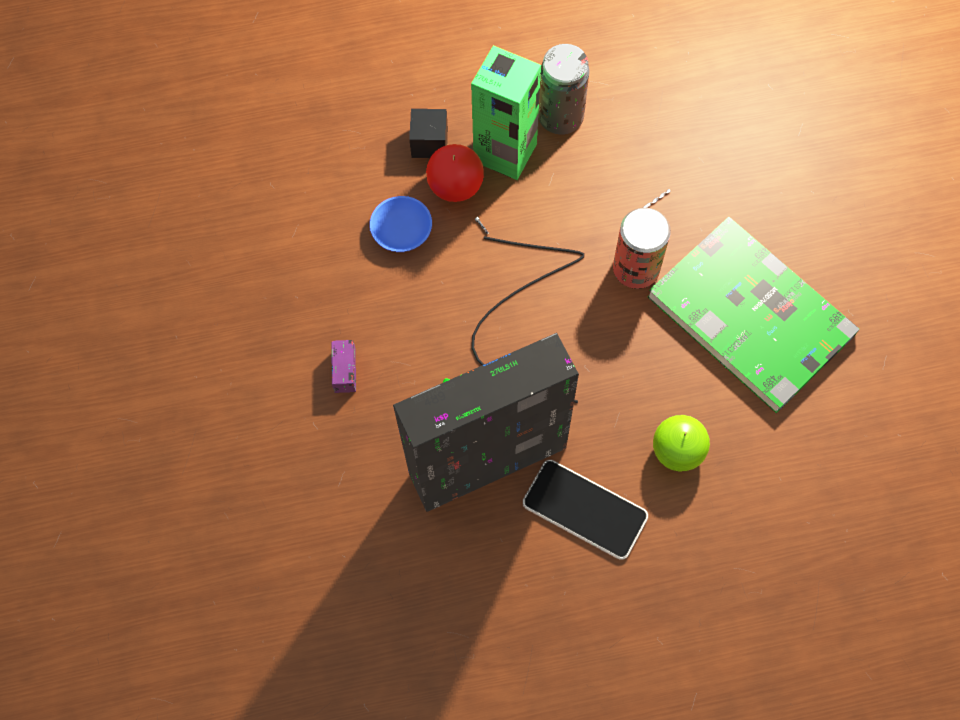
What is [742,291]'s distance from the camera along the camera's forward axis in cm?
172.6

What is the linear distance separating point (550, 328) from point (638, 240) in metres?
0.180

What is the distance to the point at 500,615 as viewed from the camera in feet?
5.230

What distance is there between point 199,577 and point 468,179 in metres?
0.644

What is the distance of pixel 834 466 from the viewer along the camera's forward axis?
1.659 meters

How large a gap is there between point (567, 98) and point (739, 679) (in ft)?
2.645

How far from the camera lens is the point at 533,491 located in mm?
1644

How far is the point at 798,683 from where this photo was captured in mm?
1559

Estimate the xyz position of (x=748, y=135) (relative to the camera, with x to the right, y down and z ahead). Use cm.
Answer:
(39.1, -32.7, 184.2)

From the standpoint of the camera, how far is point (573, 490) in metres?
1.643

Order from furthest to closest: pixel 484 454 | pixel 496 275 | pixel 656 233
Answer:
pixel 496 275, pixel 656 233, pixel 484 454

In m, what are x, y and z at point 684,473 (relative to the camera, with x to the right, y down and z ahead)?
(0.268, 0.149, 1.658)

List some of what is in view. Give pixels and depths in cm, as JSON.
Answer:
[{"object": "bowl", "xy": [401, 223], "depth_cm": 179.3}, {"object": "book", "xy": [752, 314], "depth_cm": 171.3}]

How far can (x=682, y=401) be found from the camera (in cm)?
169.5

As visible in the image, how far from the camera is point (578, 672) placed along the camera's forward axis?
1567mm

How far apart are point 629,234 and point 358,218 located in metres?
0.400

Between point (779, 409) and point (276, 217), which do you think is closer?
point (779, 409)

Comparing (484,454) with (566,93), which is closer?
(484,454)
